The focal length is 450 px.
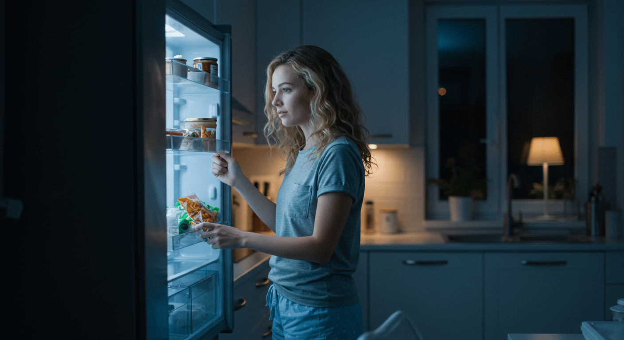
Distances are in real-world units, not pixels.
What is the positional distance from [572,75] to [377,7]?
140 centimetres

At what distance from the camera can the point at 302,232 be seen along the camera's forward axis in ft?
3.84

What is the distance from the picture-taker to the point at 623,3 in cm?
271

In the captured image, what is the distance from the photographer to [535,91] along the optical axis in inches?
117

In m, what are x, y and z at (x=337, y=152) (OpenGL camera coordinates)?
(0.06, 0.04, -1.11)

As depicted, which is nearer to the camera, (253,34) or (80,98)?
(80,98)

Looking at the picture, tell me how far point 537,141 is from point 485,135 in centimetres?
32

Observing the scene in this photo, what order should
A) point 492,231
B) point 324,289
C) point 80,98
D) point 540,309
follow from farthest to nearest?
1. point 492,231
2. point 540,309
3. point 324,289
4. point 80,98

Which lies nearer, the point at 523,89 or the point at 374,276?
the point at 374,276

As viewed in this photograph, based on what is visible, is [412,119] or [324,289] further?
[412,119]

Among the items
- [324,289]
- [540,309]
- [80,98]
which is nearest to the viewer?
[80,98]

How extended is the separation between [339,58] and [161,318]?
1.98 m

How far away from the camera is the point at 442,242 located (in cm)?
246

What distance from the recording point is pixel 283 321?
1.21 metres

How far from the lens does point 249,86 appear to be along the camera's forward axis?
2461 mm

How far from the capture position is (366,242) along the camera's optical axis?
8.26ft

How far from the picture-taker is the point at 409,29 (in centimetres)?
294

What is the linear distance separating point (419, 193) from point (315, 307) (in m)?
1.95

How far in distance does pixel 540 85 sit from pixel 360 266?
1.72 m

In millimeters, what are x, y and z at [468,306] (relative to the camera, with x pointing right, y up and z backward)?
(826, -721, -2395)

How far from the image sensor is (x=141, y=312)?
931 mm

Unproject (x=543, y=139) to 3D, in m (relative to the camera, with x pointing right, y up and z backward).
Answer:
(1.44, 0.19, -2.83)

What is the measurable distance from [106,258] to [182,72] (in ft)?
1.66
